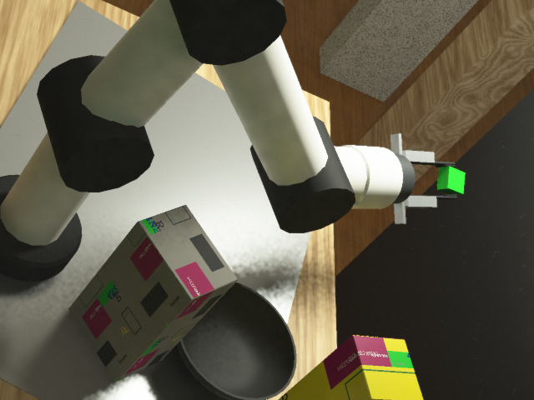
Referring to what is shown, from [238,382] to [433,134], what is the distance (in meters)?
1.836

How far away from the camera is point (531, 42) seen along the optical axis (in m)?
2.766

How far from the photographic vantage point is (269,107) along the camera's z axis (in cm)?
110.0

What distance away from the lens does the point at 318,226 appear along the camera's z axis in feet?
4.231

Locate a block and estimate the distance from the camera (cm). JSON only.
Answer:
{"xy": [450, 181], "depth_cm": 146.0}

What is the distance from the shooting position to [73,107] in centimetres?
106.8

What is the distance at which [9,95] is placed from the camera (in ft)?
4.438

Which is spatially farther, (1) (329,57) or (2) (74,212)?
(1) (329,57)

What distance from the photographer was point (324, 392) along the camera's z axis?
117.4 cm

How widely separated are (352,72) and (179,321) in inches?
90.54

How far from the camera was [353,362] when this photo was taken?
114.1 centimetres

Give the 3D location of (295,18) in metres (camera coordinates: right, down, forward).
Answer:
(0.087, -0.546, 3.457)

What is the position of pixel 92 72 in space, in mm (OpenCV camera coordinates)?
(-164, -120, 1077)

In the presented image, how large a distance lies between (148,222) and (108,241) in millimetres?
201

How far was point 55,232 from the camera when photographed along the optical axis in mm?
1190

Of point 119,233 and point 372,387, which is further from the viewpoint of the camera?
point 119,233

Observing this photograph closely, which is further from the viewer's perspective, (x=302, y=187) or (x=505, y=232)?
(x=505, y=232)

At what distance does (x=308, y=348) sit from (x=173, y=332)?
0.850 feet
